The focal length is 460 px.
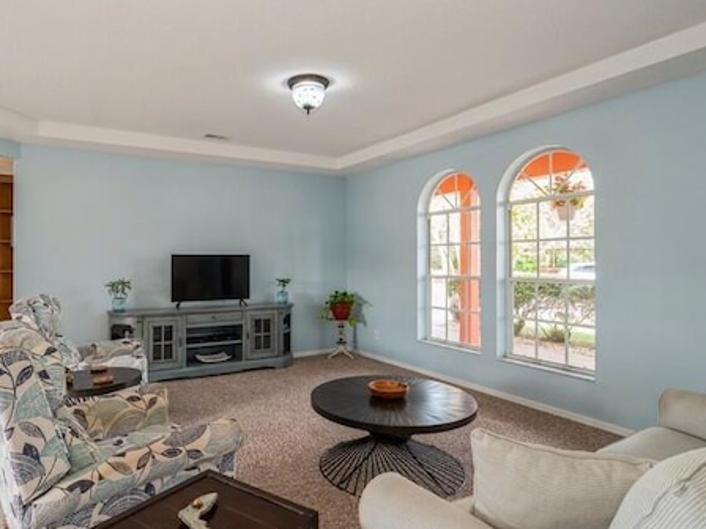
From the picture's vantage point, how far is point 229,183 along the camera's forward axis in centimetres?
584

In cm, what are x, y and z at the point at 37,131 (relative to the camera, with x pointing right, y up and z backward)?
(-313, 132, -424)

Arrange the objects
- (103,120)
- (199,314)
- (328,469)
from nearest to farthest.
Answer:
(328,469) → (103,120) → (199,314)

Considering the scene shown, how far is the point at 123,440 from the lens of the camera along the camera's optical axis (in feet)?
6.02

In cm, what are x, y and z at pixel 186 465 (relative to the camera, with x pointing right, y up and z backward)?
(-65, -78, -173)

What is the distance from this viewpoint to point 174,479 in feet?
5.74

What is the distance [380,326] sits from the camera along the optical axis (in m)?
6.17

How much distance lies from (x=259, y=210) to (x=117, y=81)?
9.24ft

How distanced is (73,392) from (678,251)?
4204 millimetres

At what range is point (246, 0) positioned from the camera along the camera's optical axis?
2.45m

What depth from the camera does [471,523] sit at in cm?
116

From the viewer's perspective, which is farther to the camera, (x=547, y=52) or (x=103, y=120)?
(x=103, y=120)

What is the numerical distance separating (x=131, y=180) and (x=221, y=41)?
114 inches

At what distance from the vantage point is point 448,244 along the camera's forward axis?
5.49m

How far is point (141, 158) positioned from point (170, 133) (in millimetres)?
692

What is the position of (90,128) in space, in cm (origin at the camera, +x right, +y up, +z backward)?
(-271, 141, -449)

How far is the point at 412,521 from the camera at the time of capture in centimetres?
121

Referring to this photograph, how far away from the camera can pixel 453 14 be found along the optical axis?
274 cm

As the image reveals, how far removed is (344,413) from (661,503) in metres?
1.98

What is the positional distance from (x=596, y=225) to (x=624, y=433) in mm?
1615

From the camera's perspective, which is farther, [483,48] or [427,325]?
[427,325]

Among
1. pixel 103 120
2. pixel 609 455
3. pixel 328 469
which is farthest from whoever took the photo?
pixel 103 120
